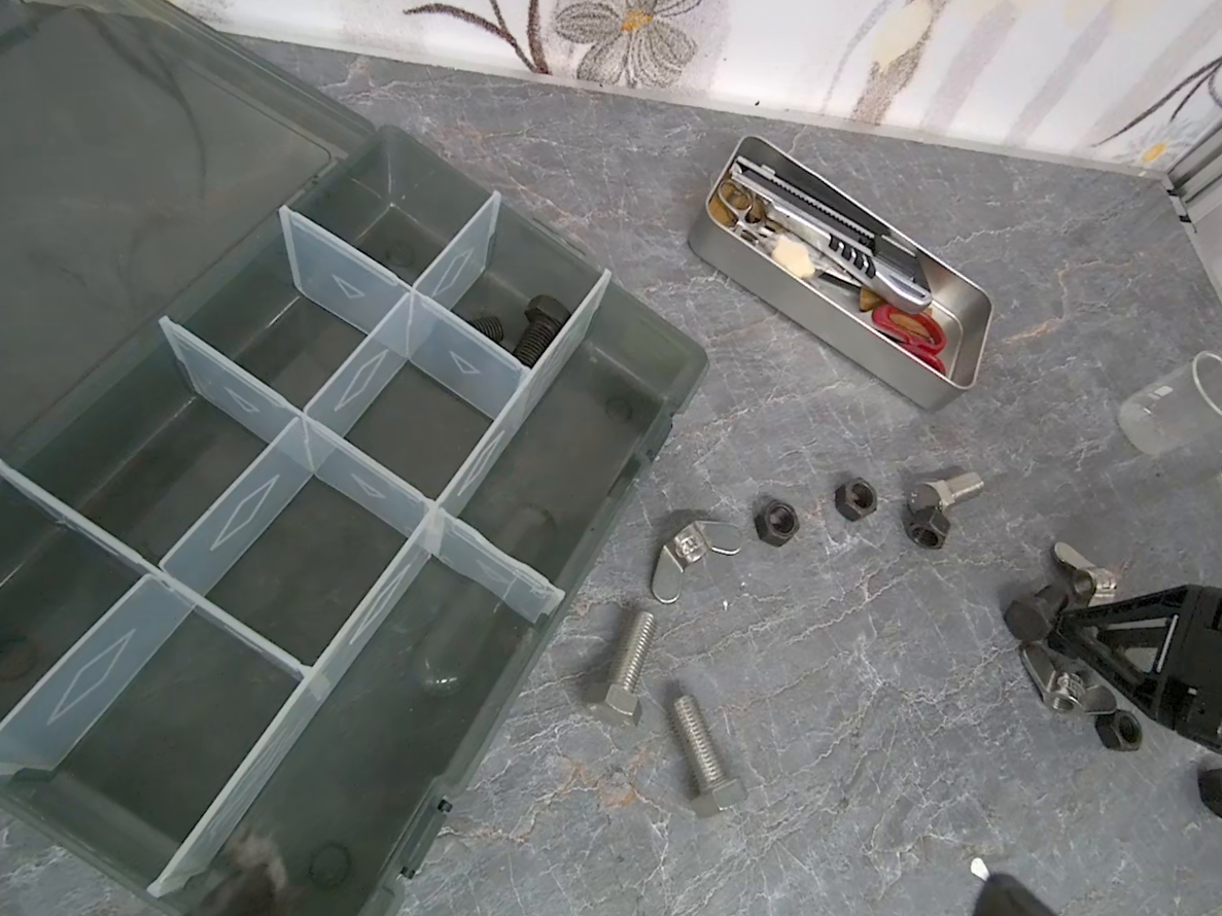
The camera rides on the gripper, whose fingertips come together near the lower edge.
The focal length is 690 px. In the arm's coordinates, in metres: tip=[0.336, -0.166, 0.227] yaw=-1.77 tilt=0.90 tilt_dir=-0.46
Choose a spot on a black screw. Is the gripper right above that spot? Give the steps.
Black screw: at (544, 312)
Spot straight below the gripper: (455, 849)
Error right in the picture ≈ 0.023 m
Error up in the picture ≈ 0.237 m
Picture right, in the arm's axes = (cos(yaw), sin(yaw)) = (cos(-1.77), sin(-1.77)) = (-0.198, -0.980)
Picture up, in the arm's axes = (-sin(yaw), cos(yaw)) = (0.980, -0.198)
Move = error right × picture right + error up × picture up = 0.023 × (-0.198, -0.980) + 0.237 × (0.980, -0.198) = (0.228, -0.069) m
Target = tip + move = (0.336, -0.166) + (0.228, -0.069) = (0.564, -0.235) m
Distance to move = √(0.228² + (-0.069)²) = 0.238 m
Lined up (within 0.02 m)? 0.238 ≥ 0.02, so no
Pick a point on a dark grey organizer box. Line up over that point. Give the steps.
Dark grey organizer box: at (77, 435)
Spot straight below the gripper: (455, 849)
Error right in the picture ≈ -0.160 m
Error up in the picture ≈ 0.141 m
Picture right, in the arm's axes = (cos(yaw), sin(yaw)) = (cos(-1.77), sin(-1.77)) = (-0.198, -0.980)
Picture up, in the arm's axes = (-sin(yaw), cos(yaw)) = (0.980, -0.198)
Move = error right × picture right + error up × picture up = -0.160 × (-0.198, -0.980) + 0.141 × (0.980, -0.198) = (0.170, 0.129) m
Target = tip + move = (0.336, -0.166) + (0.170, 0.129) = (0.506, -0.037) m
Distance to move = √(0.170² + 0.129²) = 0.213 m
Lined up to begin with (within 0.02 m)? 0.213 ≥ 0.02, so no
